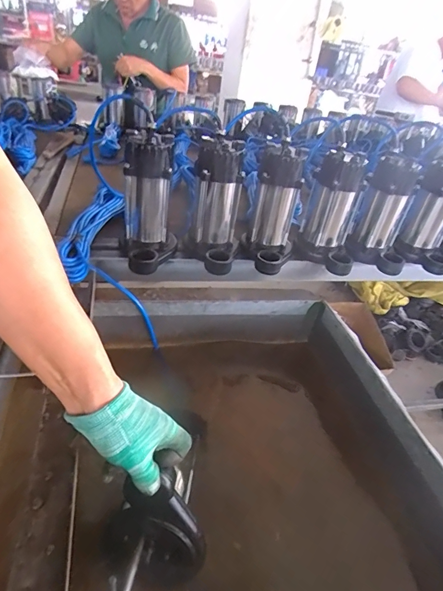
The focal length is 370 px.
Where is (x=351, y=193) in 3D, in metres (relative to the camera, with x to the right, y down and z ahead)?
(0.266, -0.210, 0.765)

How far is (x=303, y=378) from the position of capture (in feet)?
2.48

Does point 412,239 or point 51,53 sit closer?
point 412,239

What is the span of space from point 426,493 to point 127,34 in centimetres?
179.5

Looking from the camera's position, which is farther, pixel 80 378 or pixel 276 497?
pixel 276 497

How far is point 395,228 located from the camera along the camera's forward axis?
0.96 meters

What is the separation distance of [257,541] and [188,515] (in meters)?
0.15

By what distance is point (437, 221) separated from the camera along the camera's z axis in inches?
36.70

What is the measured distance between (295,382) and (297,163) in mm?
435

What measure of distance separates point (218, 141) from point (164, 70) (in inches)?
44.19

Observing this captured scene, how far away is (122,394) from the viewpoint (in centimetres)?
36.9

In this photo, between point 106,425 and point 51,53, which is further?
point 51,53

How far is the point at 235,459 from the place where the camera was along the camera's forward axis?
54.9 cm

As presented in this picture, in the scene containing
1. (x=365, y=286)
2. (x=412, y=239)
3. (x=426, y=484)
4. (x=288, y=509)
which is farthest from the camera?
(x=365, y=286)

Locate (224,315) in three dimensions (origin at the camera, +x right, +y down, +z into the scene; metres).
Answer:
(0.005, 0.038, 0.709)

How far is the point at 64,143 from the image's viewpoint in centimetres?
131.9

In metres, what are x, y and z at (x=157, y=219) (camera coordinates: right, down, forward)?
(-0.124, -0.148, 0.728)

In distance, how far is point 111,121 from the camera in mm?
1553

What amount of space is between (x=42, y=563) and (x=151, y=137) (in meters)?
0.63

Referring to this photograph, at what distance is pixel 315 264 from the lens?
2.788 feet

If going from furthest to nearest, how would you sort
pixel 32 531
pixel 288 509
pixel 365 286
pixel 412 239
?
1. pixel 365 286
2. pixel 412 239
3. pixel 288 509
4. pixel 32 531

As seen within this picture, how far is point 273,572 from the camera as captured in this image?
0.50 meters

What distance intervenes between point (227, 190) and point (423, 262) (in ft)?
1.69
